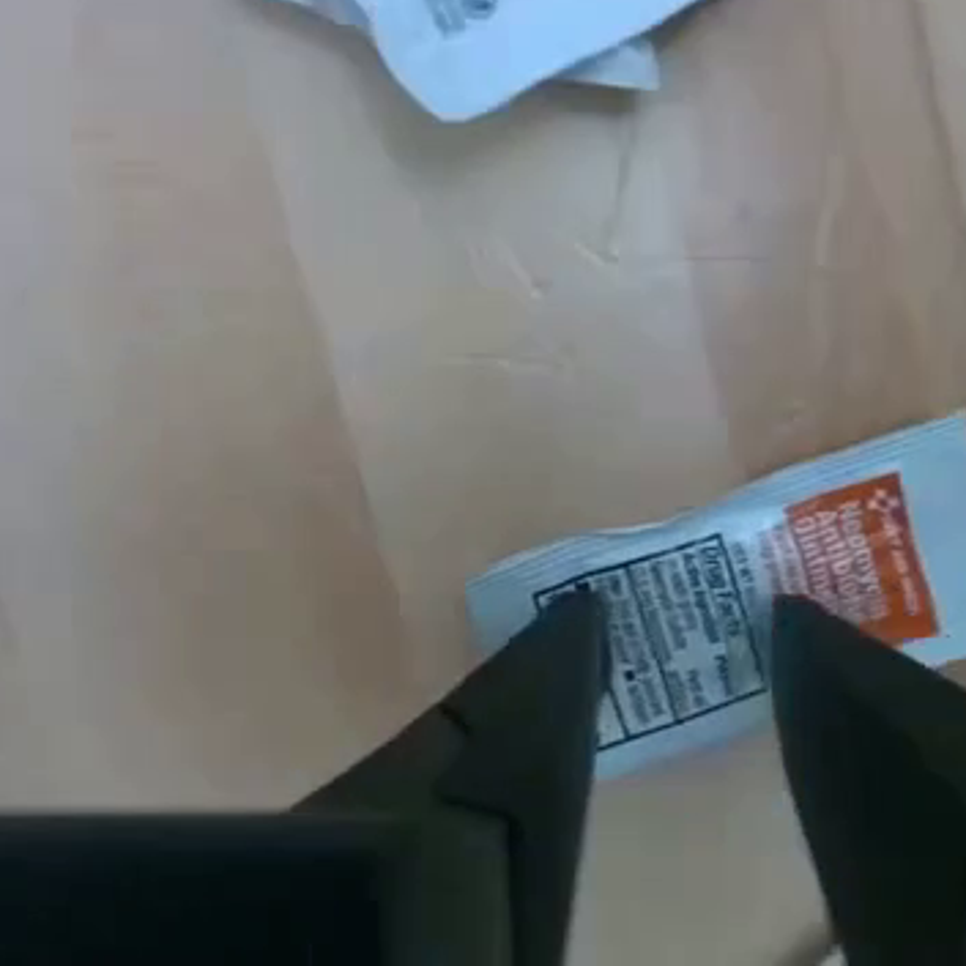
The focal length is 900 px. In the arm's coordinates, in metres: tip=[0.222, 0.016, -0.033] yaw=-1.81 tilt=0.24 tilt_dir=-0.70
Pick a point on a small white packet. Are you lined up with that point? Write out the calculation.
Small white packet: pixel (860, 529)
Where the gripper would land: (684, 622)
Gap right in the image ≈ 0.016 m
Gap up in the image ≈ 0.013 m
Image right, in the arm's axes = (cos(yaw), sin(yaw)) = (cos(-1.81), sin(-1.81)) = (-0.237, -0.972)
Image up, in the arm's axes = (-sin(yaw), cos(yaw)) = (0.972, -0.237)
Move = gap right * image right + gap up * image up = 0.016 * (-0.237, -0.972) + 0.013 * (0.972, -0.237) = (0.009, -0.019) m
New position = tip + move = (0.222, 0.016) + (0.009, -0.019) = (0.231, -0.003) m
Distance to move = sqrt(0.009^2 + (-0.019)^2) = 0.021 m
Lined up (within 0.02 m)? 0.021 >= 0.02, so no
